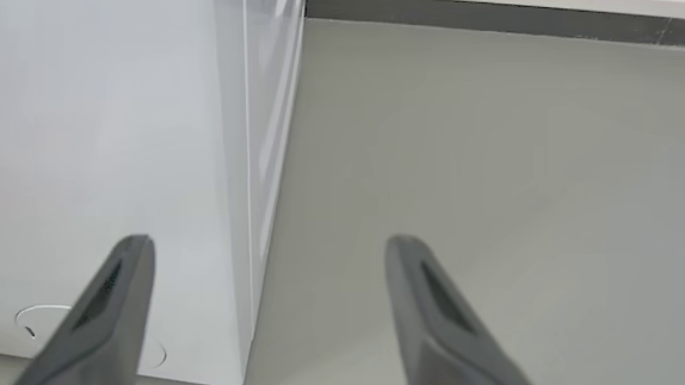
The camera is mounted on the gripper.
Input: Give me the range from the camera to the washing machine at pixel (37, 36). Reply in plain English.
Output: Looking through the camera, the washing machine at pixel (37, 36) is about 0.215 metres away.
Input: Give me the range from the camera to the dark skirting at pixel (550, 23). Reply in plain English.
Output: Looking through the camera, the dark skirting at pixel (550, 23) is about 0.875 metres away.
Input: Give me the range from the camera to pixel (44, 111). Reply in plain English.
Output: Looking through the camera, pixel (44, 111) is about 0.244 metres away.
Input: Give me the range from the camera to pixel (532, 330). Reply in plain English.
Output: Looking through the camera, pixel (532, 330) is about 0.571 metres away.
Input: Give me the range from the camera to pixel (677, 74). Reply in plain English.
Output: Looking through the camera, pixel (677, 74) is about 0.855 metres away.
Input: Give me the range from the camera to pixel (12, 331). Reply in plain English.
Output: Looking through the camera, pixel (12, 331) is about 0.422 metres away.
